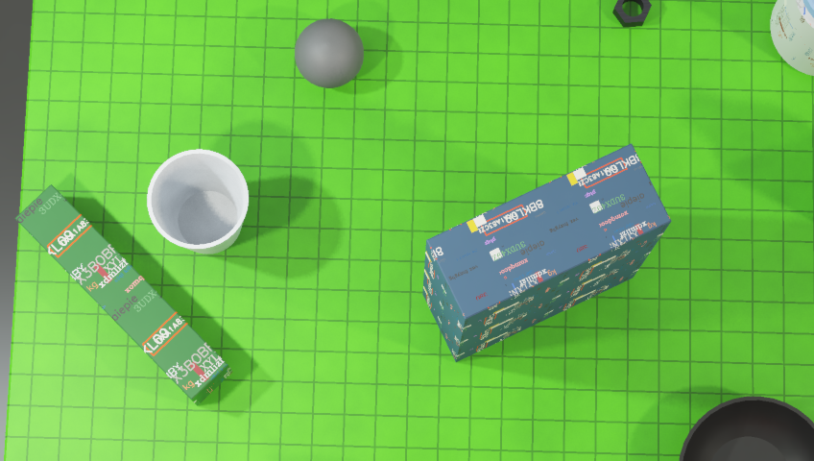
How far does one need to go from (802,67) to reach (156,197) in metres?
0.509

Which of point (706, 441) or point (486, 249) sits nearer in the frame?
point (486, 249)

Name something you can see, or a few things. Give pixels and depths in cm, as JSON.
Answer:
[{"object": "box", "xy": [124, 295], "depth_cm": 153.7}]

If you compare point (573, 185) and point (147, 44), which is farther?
point (147, 44)

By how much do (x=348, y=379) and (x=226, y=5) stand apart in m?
0.313

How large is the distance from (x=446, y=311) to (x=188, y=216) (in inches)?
9.88

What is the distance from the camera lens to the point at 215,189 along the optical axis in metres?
1.590

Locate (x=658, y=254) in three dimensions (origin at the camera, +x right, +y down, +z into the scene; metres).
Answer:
(0.194, 0.019, 1.590)

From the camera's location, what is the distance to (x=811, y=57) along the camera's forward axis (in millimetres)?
1570

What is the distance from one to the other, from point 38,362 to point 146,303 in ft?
0.347

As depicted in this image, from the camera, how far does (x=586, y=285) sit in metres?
1.488

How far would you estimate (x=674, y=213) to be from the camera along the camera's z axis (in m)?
1.597

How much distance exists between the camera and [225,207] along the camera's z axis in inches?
62.68

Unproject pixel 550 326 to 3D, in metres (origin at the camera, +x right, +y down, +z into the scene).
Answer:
(0.110, 0.073, 1.580)

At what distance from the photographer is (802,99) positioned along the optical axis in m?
1.614

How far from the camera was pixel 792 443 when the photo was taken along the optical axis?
61.12 inches

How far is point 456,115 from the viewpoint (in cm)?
161.0
